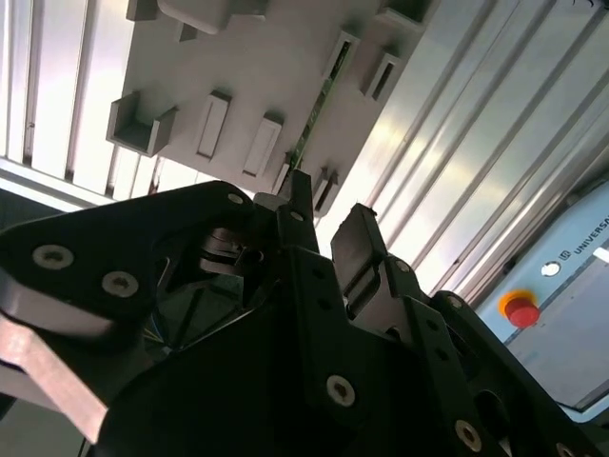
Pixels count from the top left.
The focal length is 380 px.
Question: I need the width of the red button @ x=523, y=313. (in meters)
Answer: Close to 0.030 m.

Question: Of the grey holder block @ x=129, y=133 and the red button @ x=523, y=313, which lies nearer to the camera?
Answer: Going with the grey holder block.

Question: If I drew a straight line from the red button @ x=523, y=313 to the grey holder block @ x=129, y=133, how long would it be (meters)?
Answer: That's roughly 0.396 m.

